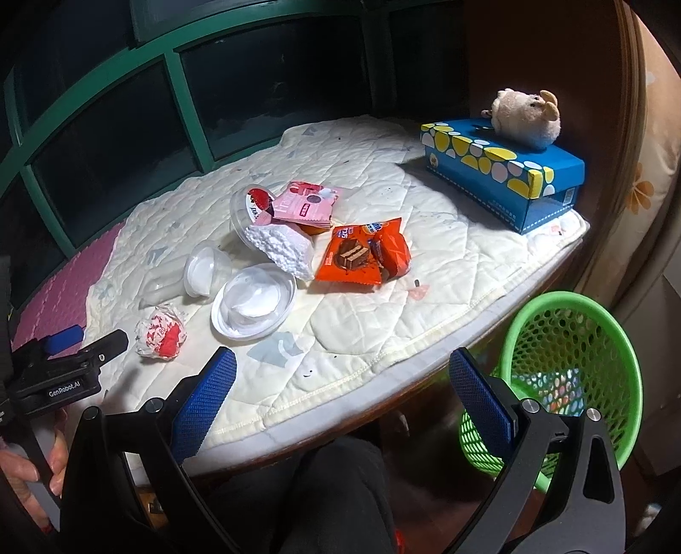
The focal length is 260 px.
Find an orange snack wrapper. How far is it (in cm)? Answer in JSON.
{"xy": [361, 255], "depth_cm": 27.2}
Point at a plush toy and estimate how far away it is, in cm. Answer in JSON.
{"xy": [528, 115], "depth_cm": 21.1}
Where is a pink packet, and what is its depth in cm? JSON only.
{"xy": [306, 204], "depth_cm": 27.7}
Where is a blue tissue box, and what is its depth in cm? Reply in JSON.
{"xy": [501, 174], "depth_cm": 24.7}
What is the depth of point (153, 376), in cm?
21.3
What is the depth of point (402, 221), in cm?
32.1
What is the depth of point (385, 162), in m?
0.465
